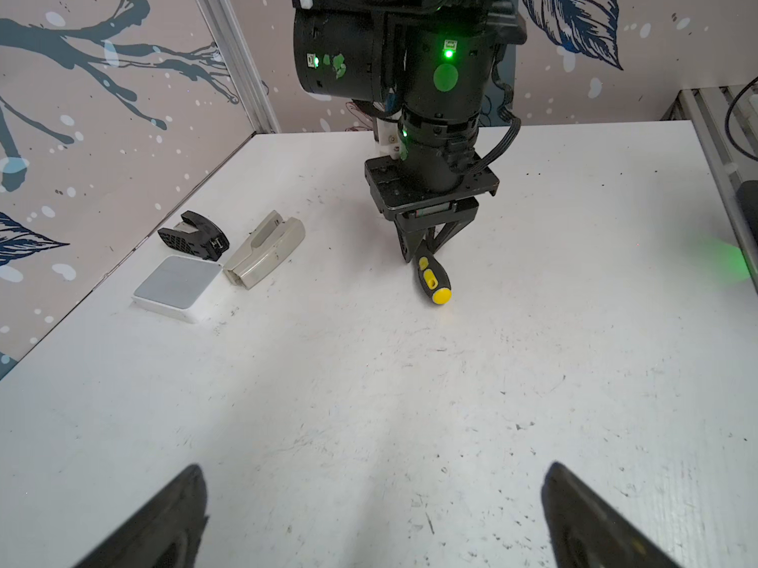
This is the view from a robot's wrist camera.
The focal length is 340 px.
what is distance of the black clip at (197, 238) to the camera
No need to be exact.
~439mm
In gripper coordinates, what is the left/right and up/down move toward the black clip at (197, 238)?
left 225mm / down 59mm
